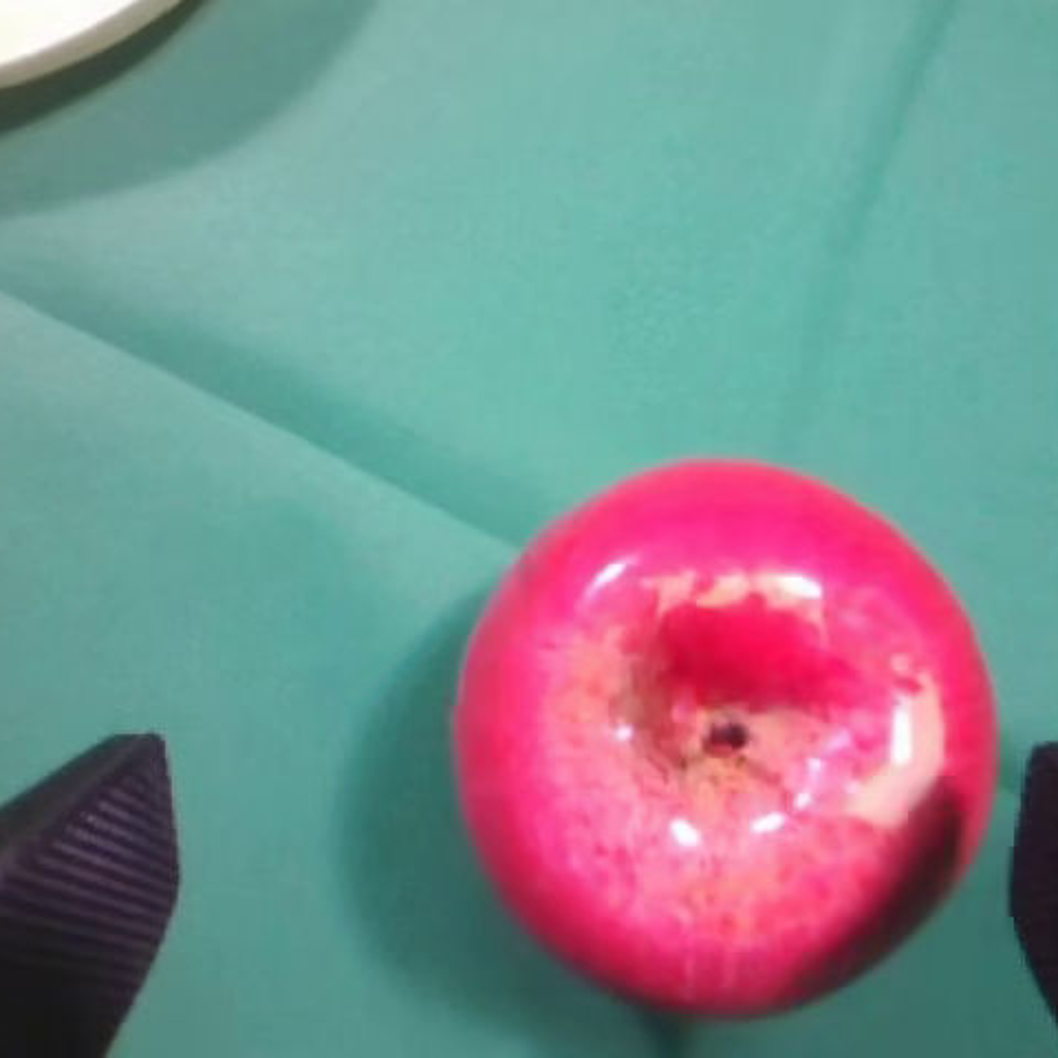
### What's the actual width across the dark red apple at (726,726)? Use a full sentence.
Measured across, the dark red apple at (726,726) comes to 6.8 cm.

